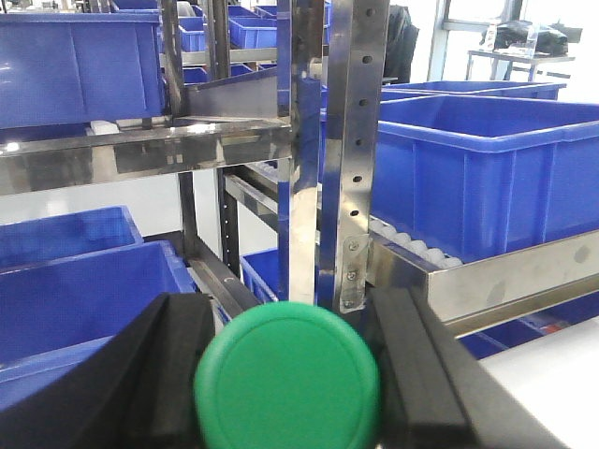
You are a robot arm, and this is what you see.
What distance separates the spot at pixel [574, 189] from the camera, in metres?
0.592 m
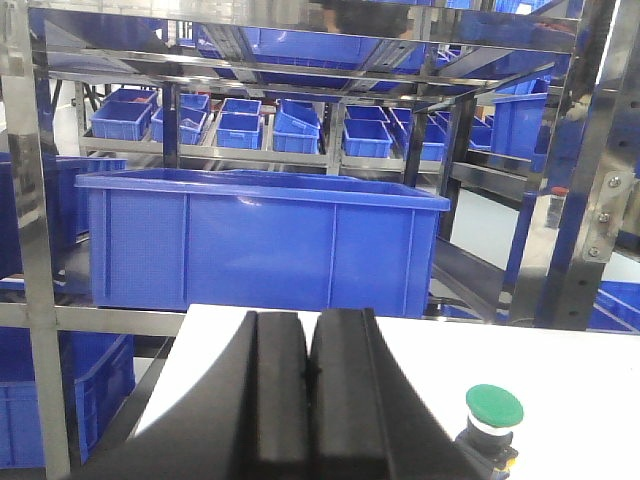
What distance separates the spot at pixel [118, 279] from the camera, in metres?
0.628 m
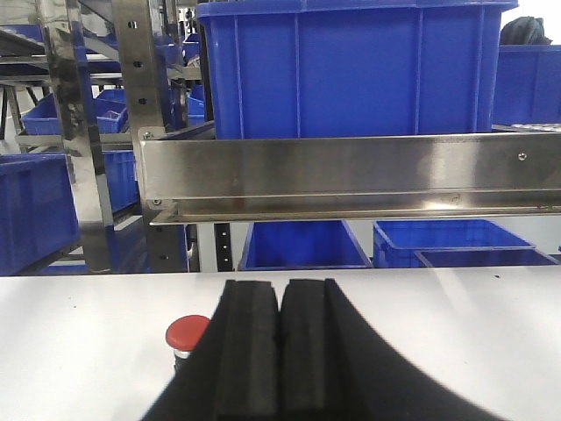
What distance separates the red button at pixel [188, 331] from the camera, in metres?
0.353 m
